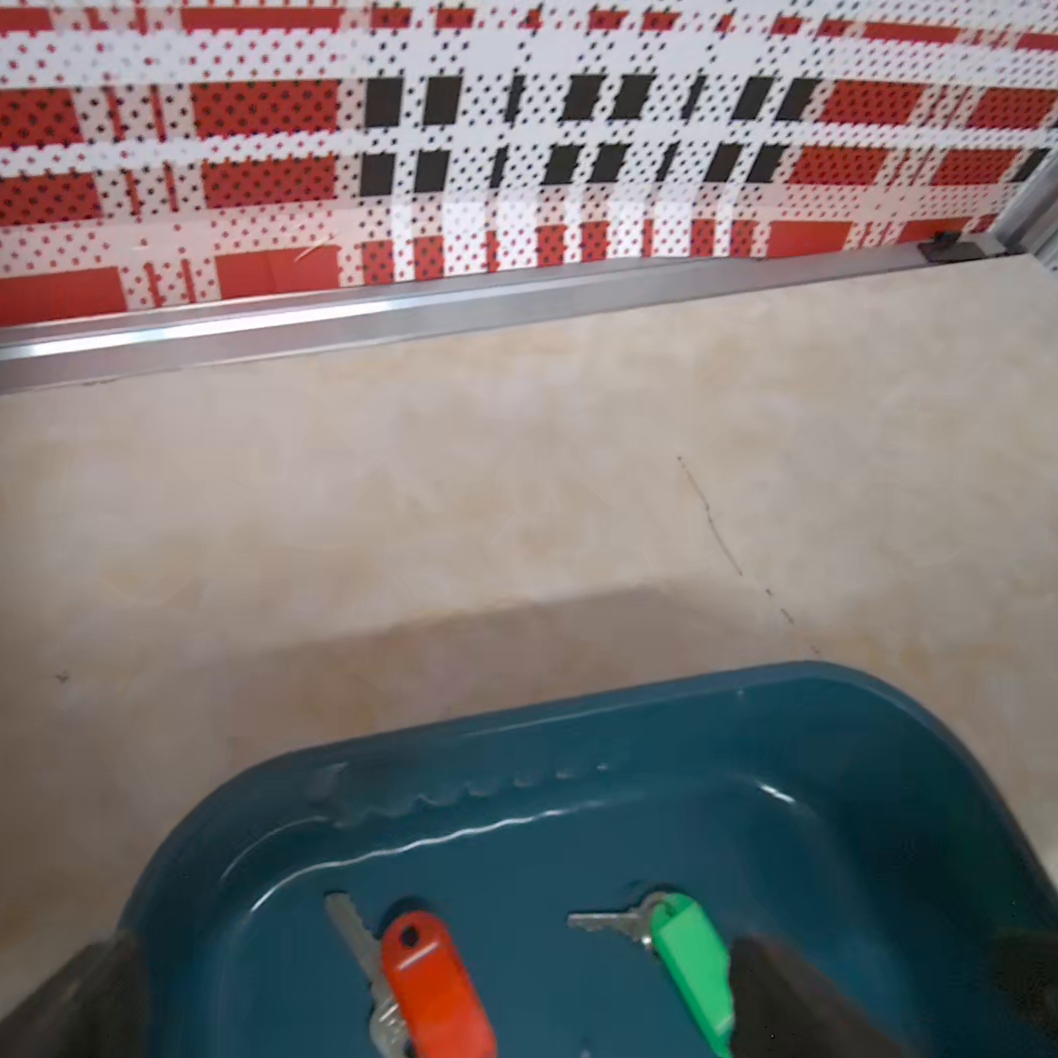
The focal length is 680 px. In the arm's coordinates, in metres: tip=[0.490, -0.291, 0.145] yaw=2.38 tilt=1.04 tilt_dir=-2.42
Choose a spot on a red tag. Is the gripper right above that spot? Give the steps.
Red tag: at (436, 1014)
Spot straight below the gripper: (370, 1013)
Offset right in the image: about 0.019 m
Offset up in the image: about 0.000 m
Image right, in the arm's axes = (cos(yaw), sin(yaw)) = (cos(2.38), sin(2.38)) = (-0.724, 0.690)
Image up, in the arm's axes = (-sin(yaw), cos(yaw)) = (-0.690, -0.724)
Move = offset right * image right + offset up * image up = 0.019 * (-0.724, 0.690) + 0.000 * (-0.690, -0.724) = (-0.014, 0.013) m
Target = tip + move = (0.490, -0.291) + (-0.014, 0.013) = (0.476, -0.278) m
Distance to move = sqrt((-0.014)^2 + 0.013^2) = 0.019 m
Lined up (within 0.02 m)? 0.019 < 0.02, so yes
